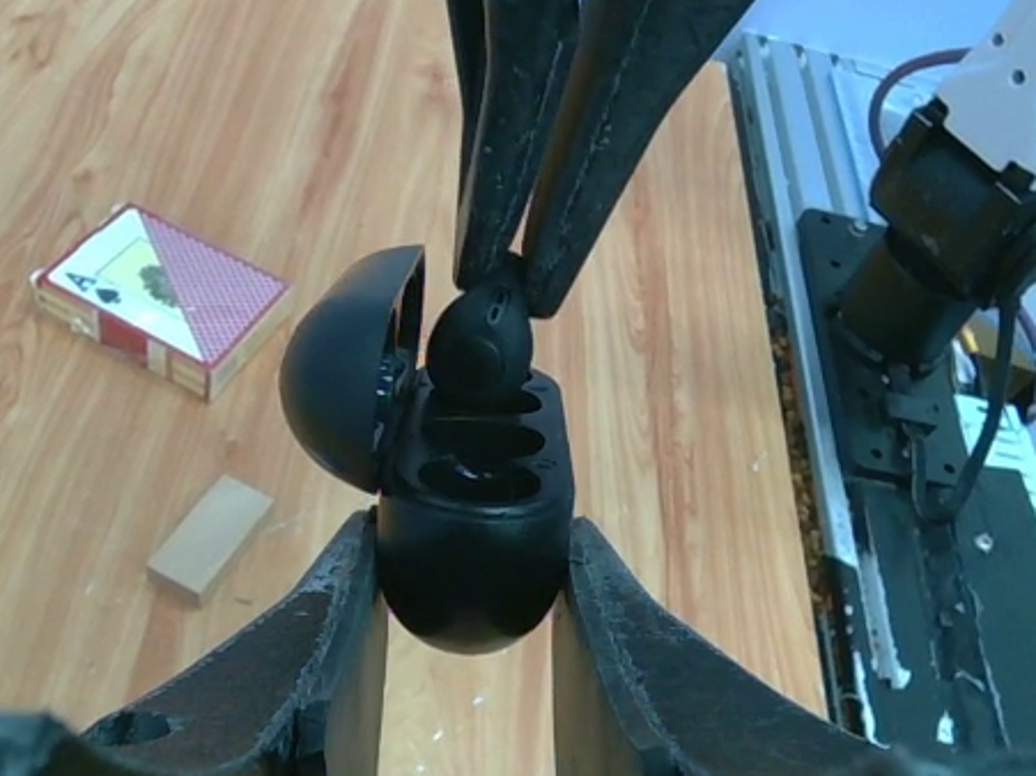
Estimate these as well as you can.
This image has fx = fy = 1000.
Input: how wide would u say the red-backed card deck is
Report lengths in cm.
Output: 9 cm
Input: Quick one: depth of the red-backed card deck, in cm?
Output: 44 cm
